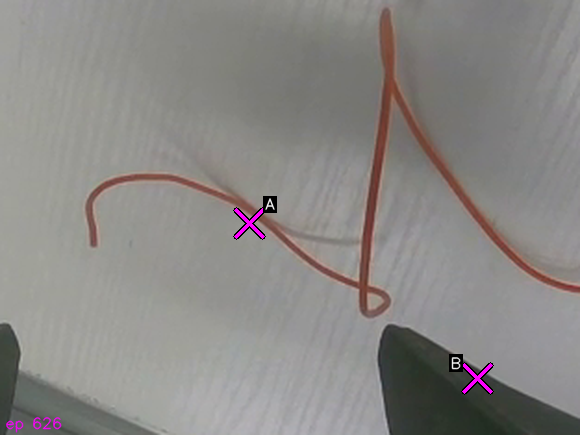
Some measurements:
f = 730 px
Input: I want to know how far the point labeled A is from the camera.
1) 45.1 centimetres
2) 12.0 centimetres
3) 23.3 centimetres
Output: 3)
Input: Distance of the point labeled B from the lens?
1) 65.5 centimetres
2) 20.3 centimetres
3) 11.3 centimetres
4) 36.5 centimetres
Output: 3)
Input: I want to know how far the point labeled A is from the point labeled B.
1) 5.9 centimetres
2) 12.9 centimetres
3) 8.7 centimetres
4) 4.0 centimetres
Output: 2)
